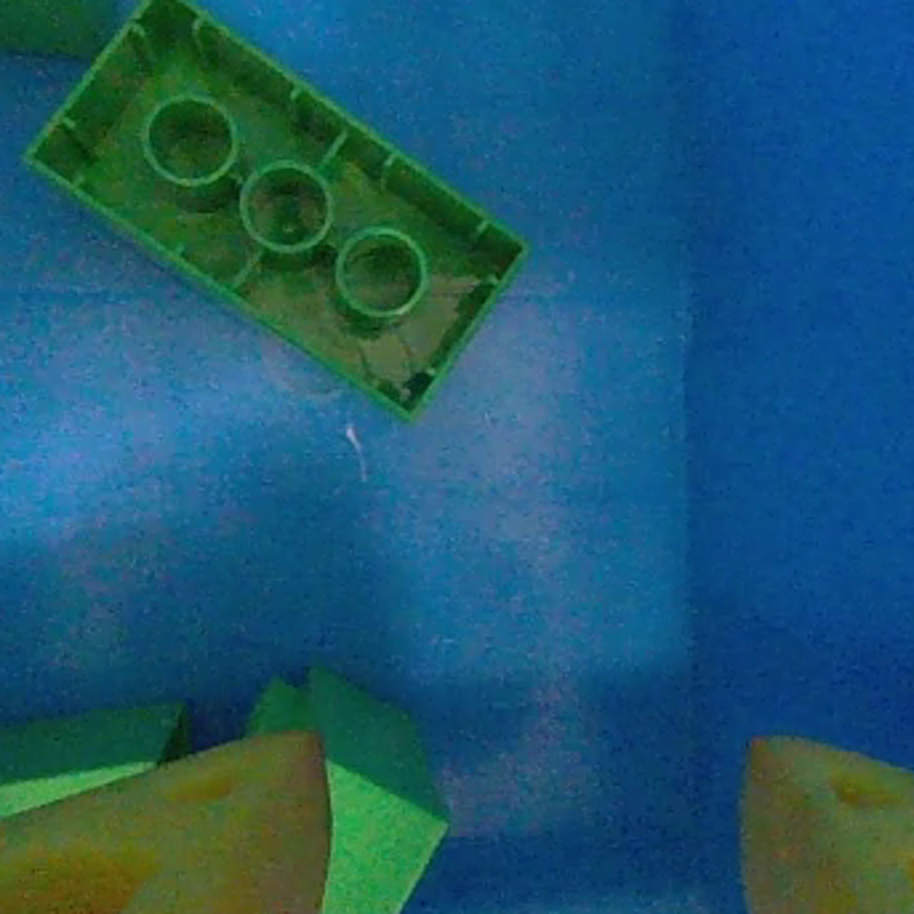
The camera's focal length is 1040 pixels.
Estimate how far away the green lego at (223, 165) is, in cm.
14.6
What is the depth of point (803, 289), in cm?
13.7
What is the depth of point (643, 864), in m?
0.17
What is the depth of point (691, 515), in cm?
17.6
